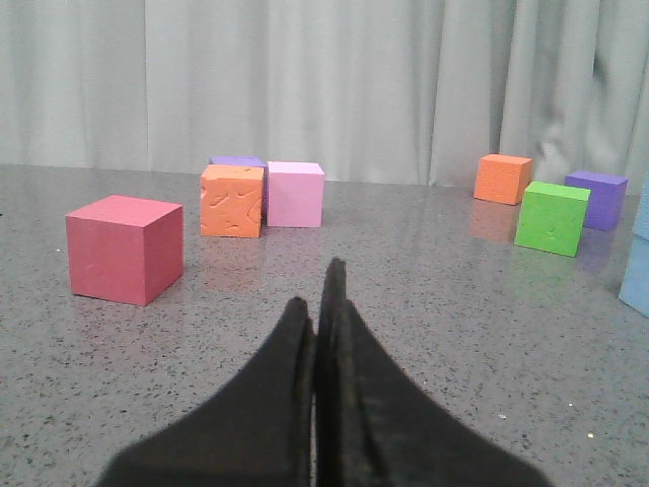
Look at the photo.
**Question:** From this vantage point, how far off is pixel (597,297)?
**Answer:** About 42.3 cm.

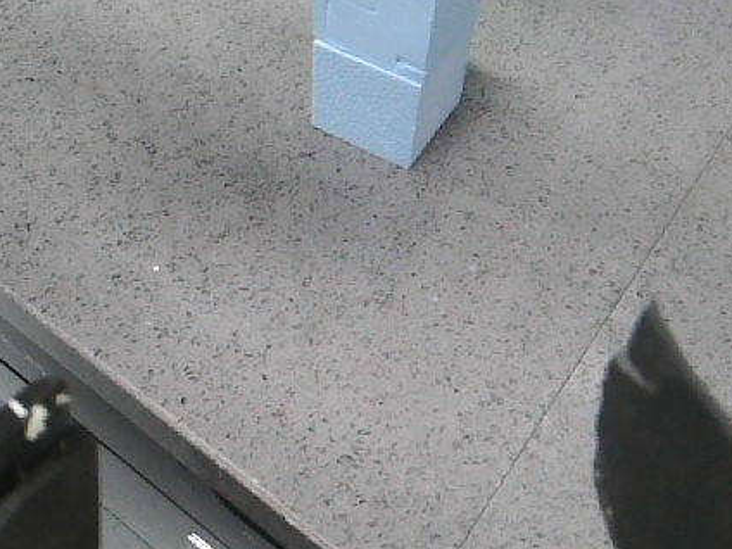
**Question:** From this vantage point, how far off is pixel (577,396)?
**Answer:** About 37.2 cm.

